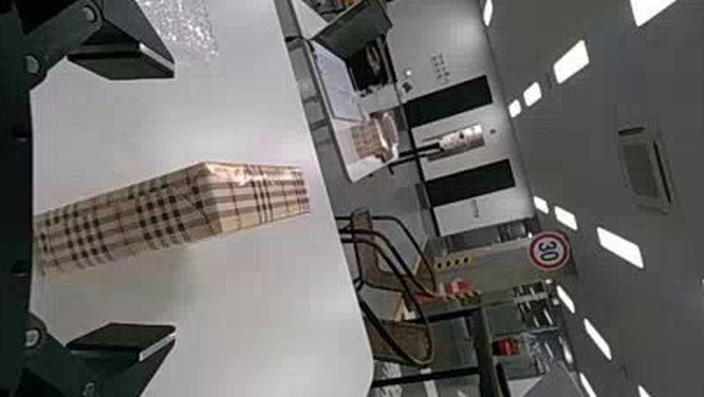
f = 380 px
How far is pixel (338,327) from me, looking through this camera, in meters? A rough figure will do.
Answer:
0.5
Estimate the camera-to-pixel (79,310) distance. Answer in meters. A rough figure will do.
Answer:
0.2
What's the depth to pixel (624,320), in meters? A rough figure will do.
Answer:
5.2
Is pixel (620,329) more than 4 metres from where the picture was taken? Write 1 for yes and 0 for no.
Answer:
1
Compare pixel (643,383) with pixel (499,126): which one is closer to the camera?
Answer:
pixel (643,383)
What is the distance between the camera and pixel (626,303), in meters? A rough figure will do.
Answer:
5.0
